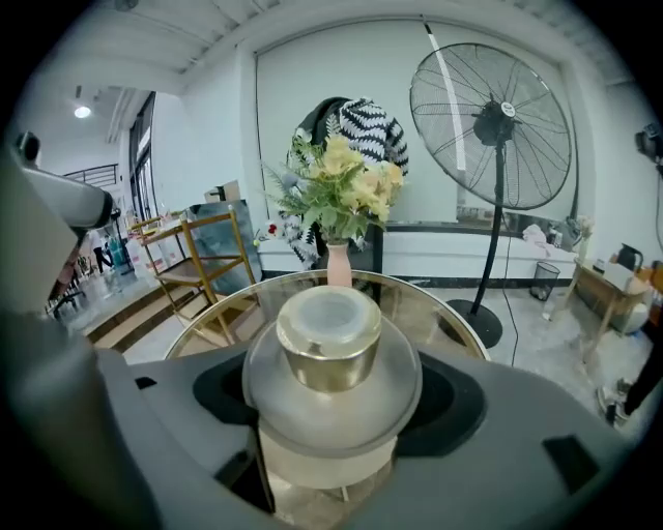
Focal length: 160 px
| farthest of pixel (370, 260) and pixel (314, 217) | Pixel (370, 260). |
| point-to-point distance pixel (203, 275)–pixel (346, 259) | 21.7 inches. |
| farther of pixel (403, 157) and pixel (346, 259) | Pixel (403, 157). |
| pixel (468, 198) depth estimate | 36.3 inches. |
